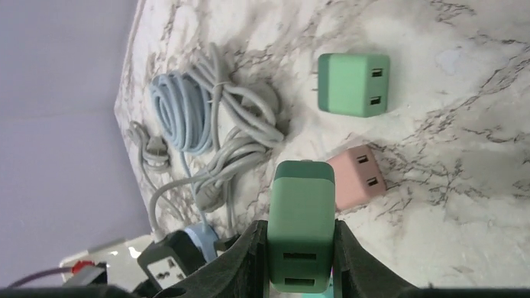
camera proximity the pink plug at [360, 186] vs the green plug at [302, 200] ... green plug
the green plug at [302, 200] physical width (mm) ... 25
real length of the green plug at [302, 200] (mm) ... 54
